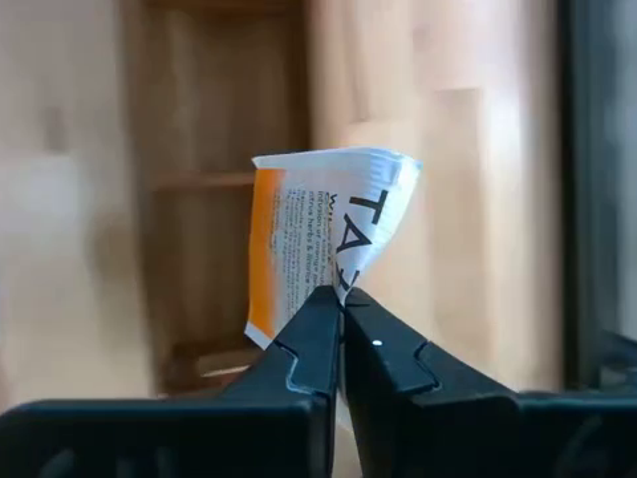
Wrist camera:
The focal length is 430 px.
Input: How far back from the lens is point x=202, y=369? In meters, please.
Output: 0.216 meters.
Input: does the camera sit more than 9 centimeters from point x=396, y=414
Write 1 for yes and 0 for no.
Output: 0
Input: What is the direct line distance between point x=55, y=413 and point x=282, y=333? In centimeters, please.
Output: 4.7 centimeters.
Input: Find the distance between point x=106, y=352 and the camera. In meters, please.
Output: 0.201 meters.
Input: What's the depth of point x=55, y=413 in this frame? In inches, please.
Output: 1.3 inches.
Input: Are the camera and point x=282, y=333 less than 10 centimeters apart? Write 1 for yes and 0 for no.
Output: 1
